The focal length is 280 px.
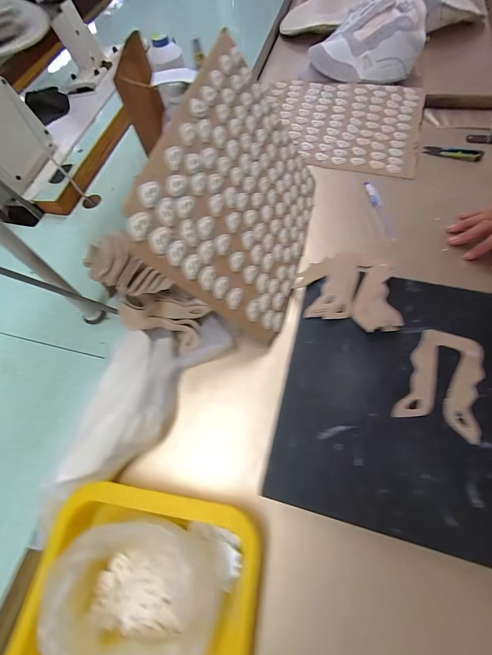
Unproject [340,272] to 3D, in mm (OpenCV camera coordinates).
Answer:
(134, -78, 390)

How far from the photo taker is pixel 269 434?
0.334m

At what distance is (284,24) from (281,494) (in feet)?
3.318

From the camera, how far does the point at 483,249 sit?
384 millimetres

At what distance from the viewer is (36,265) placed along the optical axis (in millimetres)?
297

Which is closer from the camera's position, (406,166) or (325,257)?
(325,257)

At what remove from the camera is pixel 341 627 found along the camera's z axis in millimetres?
402

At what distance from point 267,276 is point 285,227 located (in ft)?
0.307

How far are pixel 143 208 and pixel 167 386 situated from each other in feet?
0.659

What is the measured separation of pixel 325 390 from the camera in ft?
1.070

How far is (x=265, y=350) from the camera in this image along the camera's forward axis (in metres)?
0.377

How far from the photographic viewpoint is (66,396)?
34.2cm

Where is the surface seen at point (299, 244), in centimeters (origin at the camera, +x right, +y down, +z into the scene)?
(8.3, -12.9, 42.7)

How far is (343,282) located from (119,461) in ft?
1.121

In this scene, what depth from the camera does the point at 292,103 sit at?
581 millimetres

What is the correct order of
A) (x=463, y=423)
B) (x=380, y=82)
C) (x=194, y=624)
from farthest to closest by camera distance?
(x=380, y=82) > (x=463, y=423) > (x=194, y=624)

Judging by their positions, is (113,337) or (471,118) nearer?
(113,337)

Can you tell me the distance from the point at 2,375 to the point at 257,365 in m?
0.326

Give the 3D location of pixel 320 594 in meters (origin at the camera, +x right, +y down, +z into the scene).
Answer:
(0.115, 0.406, 0.421)

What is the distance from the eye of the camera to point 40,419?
1.095 feet

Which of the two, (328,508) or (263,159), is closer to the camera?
(328,508)

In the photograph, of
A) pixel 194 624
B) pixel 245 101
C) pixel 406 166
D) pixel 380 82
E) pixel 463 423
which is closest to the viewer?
pixel 194 624

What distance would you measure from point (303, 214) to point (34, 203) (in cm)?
44.5
